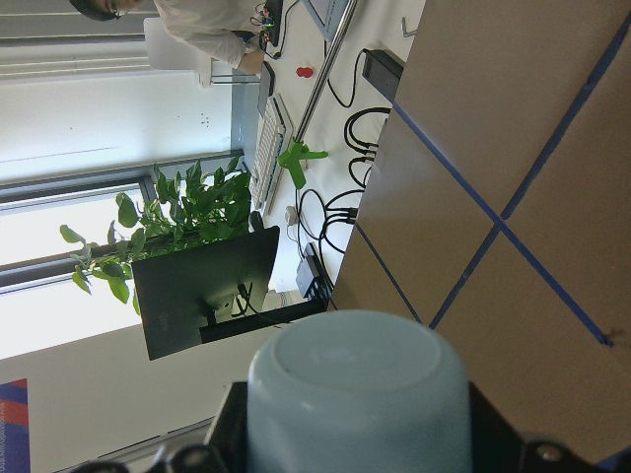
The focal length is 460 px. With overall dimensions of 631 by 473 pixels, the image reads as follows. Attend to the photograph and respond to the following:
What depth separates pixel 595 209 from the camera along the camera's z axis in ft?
1.34

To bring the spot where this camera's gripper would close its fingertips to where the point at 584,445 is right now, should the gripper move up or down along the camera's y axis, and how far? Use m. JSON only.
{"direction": "down", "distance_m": 0.159}

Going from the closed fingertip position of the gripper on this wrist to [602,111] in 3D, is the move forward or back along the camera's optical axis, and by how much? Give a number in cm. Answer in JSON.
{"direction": "forward", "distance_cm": 22.3}

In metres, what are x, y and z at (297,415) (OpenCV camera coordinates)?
(-0.005, 0.041, 0.105)

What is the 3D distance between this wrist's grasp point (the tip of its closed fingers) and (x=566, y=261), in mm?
368

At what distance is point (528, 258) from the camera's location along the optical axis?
486 millimetres

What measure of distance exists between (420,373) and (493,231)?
45.0cm

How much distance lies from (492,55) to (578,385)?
34.9cm

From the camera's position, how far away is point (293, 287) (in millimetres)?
1398

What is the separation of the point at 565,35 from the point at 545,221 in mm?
171

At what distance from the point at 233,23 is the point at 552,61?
128.2cm

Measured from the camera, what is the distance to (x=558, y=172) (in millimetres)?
434

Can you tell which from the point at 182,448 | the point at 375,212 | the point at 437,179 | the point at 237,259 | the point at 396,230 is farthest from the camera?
the point at 237,259

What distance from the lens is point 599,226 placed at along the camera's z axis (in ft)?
1.33

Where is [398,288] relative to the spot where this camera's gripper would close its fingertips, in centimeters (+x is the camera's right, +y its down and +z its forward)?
(11.9, 2.6, 57.8)

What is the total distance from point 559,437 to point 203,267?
0.72 metres

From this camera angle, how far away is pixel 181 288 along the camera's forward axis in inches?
39.62

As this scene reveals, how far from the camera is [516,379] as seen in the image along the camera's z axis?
54.0 centimetres

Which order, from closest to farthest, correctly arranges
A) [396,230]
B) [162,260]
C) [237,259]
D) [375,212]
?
[396,230], [375,212], [162,260], [237,259]

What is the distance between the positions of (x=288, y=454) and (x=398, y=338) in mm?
44

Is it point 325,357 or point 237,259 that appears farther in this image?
point 237,259

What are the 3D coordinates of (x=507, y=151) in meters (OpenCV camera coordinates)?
(0.200, -0.090, 0.483)

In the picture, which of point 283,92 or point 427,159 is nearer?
point 427,159

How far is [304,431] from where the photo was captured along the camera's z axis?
103 millimetres

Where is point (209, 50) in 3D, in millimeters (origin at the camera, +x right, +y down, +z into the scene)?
(-364, -626, 1544)

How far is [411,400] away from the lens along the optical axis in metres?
0.10

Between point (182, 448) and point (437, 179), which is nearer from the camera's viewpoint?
point (182, 448)
